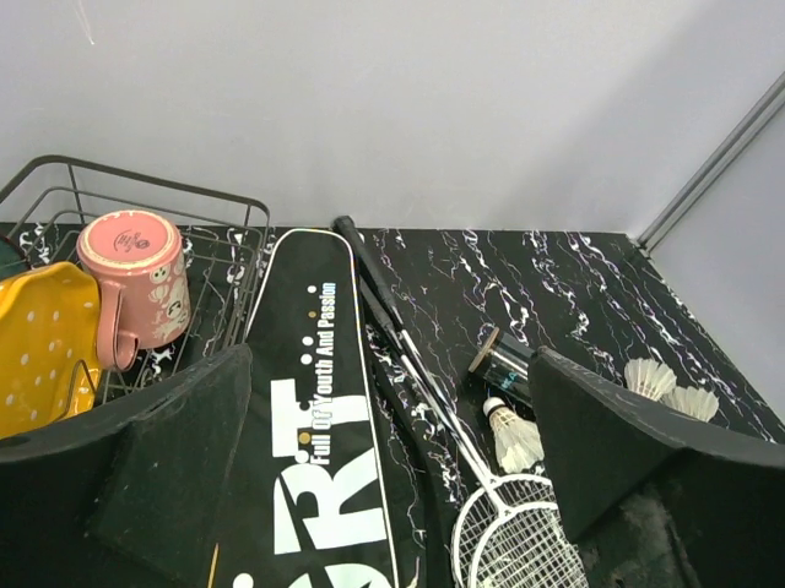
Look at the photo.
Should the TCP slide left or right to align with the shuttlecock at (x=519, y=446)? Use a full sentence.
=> Compared with the jaws, the shuttlecock at (x=519, y=446) is off to the right.
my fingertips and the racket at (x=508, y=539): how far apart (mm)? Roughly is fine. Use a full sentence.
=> From the fingertips, the distance to the racket at (x=508, y=539) comes to 417 millimetres.
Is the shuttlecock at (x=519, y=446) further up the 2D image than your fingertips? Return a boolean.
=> False.
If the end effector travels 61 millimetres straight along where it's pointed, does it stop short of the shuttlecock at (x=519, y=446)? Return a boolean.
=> true
